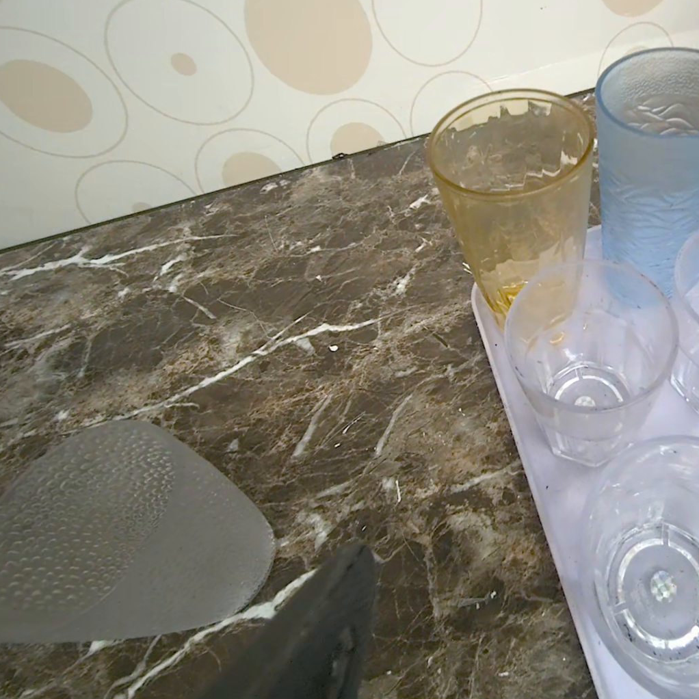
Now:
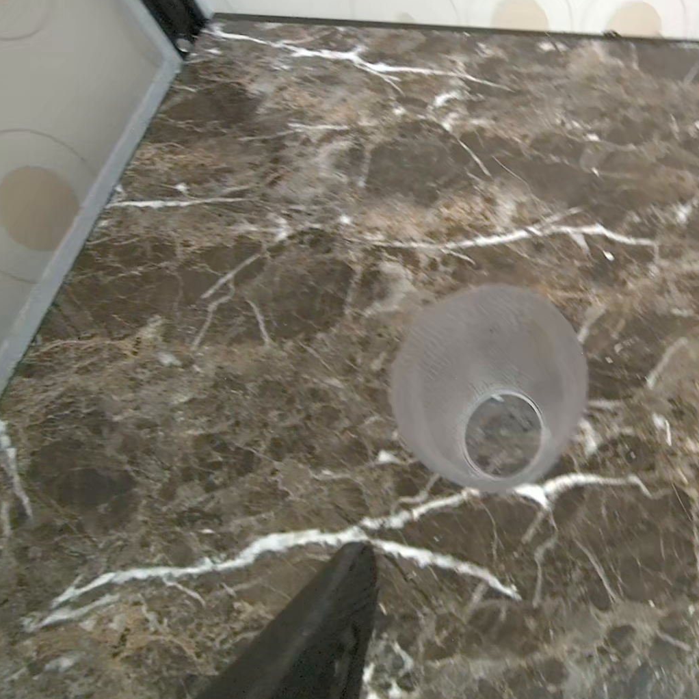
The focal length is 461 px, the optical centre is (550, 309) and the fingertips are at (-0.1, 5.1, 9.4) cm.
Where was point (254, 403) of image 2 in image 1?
out of view
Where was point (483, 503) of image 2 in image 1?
[208, 646]
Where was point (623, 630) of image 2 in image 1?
out of view
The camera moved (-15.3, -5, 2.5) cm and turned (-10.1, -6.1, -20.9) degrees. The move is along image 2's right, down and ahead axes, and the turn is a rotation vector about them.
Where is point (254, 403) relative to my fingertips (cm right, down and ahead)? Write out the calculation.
In image 1: out of view, so can't triangulate
Depth by eye ≈ 27.2 cm
Right of the camera ≈ -17.5 cm
Down from the camera ≈ 5.2 cm
From the fingertips = (right, down, depth) − fingertips = (-17.5, 5.2, 27.2) − (-0.1, 5.1, 9.4) = (-17.4, 0.1, 17.8) cm
Between the fingers? no
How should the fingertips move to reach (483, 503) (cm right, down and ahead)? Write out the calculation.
In image 1: (208, 646)
Lens distortion: small
Without the rotation = (208, 646) rotated by (10.1, 6.1, 20.9) degrees = (233, 407)
Shift in x = 233 − 483 = -250 px
Pixels from centre = 233 − 550 = -317 px
Depth = (focal length × move right − pixels from centre × move ahead) ÷ shift = (461 × (-15.3) − (-317) × 2.5) ÷ (-250) = (-7053.3 − (-792.5)) ÷ (-250) = -6260.8 ÷ (-250) = 25.0 cm
Right of the camera ≈ -3.6 cm
Down from the camera ≈ 9.9 cm
From the fingertips = (right, down, depth) − fingertips = (-3.6, 9.9, 25.0) − (-0.1, 5.1, 9.4) = (-3.5, 4.8, 15.6) cm
Between the fingers? no
